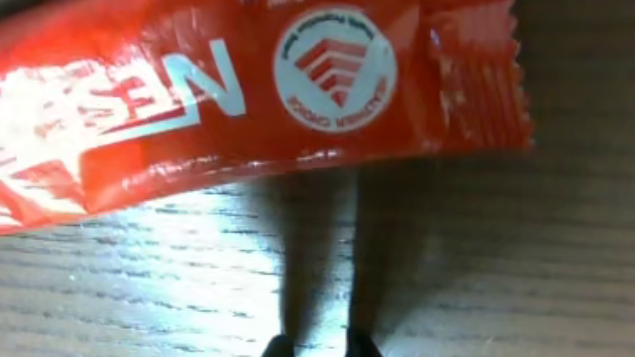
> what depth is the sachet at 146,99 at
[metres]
approximately 0.072 metres
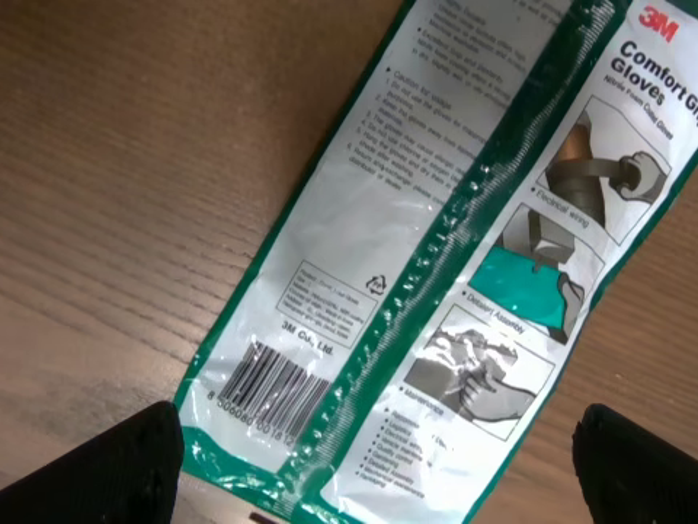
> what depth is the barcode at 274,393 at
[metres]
approximately 0.193 metres
